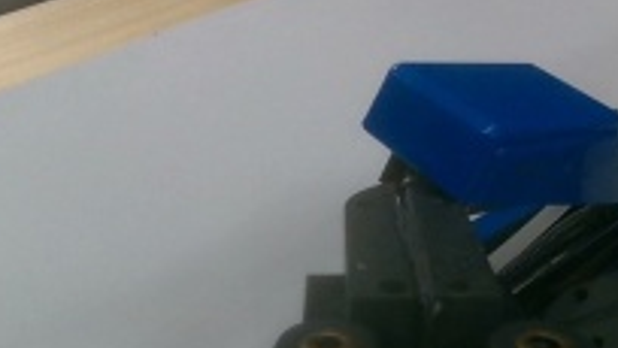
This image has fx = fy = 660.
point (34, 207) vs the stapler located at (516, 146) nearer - The stapler located at (516, 146).
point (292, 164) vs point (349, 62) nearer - Point (292, 164).
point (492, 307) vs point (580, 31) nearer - Point (492, 307).
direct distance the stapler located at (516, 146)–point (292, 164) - 0.14m.
